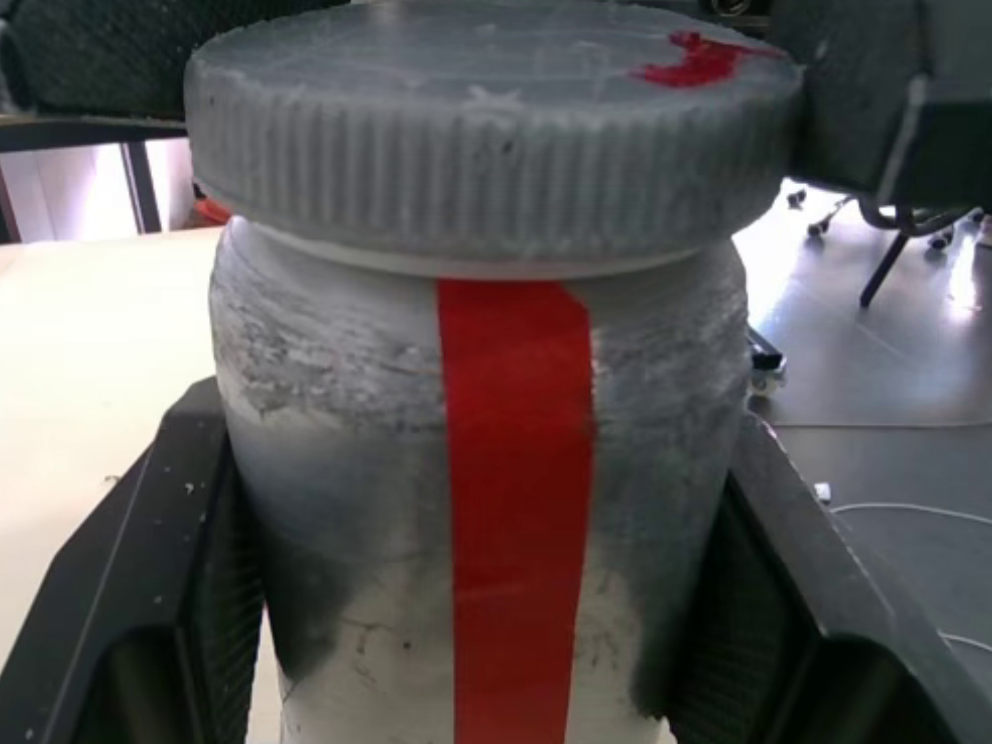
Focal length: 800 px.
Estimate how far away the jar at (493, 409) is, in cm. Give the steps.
True size ≈ 4.1 cm
Edge pixels: (226, 409), (738, 409)
Size in the image = 738 − 226 = 512 px
Distance = focal length × true size / size in the image = 800 × 4.1 / 512 = 6.4 cm
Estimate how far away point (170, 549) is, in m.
0.063
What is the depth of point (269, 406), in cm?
6.2
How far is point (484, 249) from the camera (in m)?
0.051
